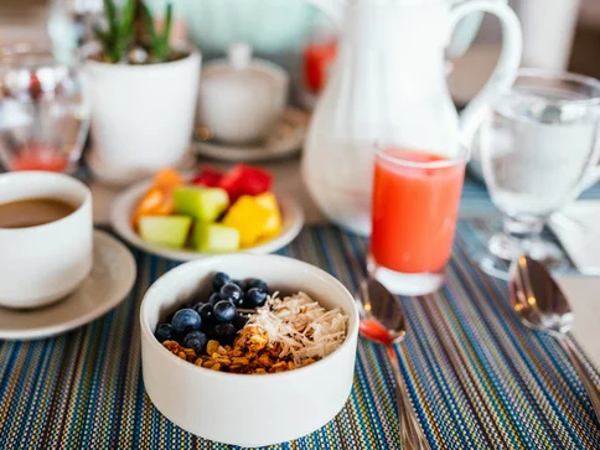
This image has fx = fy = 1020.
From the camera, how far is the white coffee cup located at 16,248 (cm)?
66.3 cm

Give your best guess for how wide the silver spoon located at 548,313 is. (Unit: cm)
3.3 cm

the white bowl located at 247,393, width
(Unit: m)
0.121 m

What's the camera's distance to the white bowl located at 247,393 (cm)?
56.5 cm

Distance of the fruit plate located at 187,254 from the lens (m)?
0.742 m

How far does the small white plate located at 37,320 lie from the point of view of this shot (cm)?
68.9 cm

